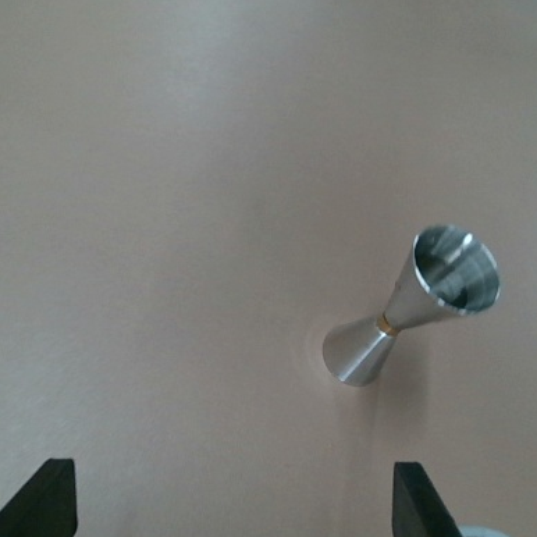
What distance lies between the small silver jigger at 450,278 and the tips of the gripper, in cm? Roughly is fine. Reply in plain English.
About 17 cm from the small silver jigger at 450,278.
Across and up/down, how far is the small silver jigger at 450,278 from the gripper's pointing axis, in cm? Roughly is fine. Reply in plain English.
The alignment correction needed for the small silver jigger at 450,278 in the gripper frame is 11 cm to the right and 5 cm up.
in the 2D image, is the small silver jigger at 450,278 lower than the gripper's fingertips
No.
